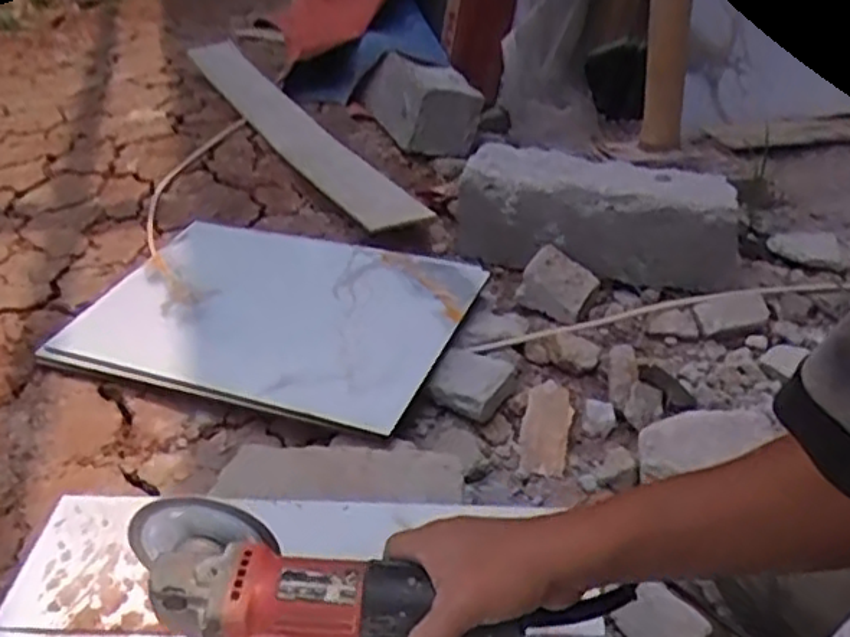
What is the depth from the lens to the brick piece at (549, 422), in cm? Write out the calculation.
Edges: (553, 380), (538, 474)
Real size across the view ≈ 11.6 cm
Size in the image = sqrt((553 - 538)^2 + (474 - 380)^2) = 95 px
Focal length ≈ 810 px
Depth = focal length * real size / size in the image = 810 * 11.6 / 95 = 98.9 cm
